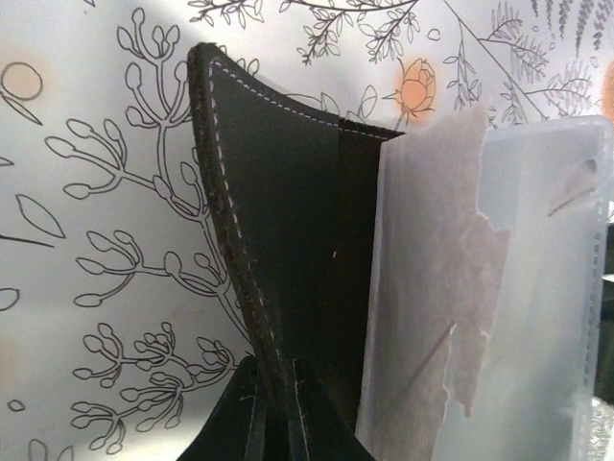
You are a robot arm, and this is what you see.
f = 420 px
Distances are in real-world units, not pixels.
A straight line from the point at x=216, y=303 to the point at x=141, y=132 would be 4 cm long.
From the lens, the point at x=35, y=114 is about 7 cm away.
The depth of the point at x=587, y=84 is 22 cm.
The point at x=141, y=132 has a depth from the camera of 9 cm.
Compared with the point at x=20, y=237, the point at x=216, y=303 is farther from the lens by 3 cm.
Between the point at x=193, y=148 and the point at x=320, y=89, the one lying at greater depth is the point at x=320, y=89.
